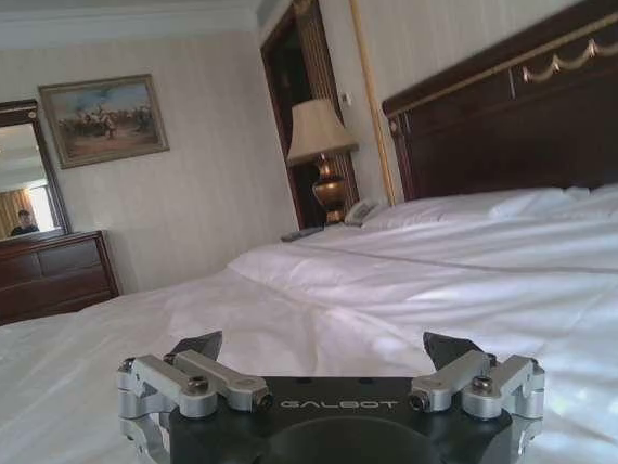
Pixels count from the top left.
Could you check if the point at [613, 42] is closer to the camera than 0.72 m?
1. Yes
2. No
2
Looking at this photo, what's the depth of the point at [467, 273]?
1. 0.6 m
2. 1.2 m
1
2.6 m — is the point at [273, 187] closer than that to the camera?
1. Yes
2. No
2
Which is the more faraway one, the point at [43, 417] or the point at [430, 149]?
1. the point at [430, 149]
2. the point at [43, 417]
1
Find the distance between the point at [43, 417] and the point at [613, 42].
1. 1.5 m
2. 0.8 m
3. 0.5 m
1
Need depth of the point at [198, 208] from the camera.
1. 2.3 m
2. 8.2 m
3. 5.4 m
4. 3.5 m
4
Give me the range from the camera to the point at [164, 265].
1. 3.4 m
2. 2.3 m
1
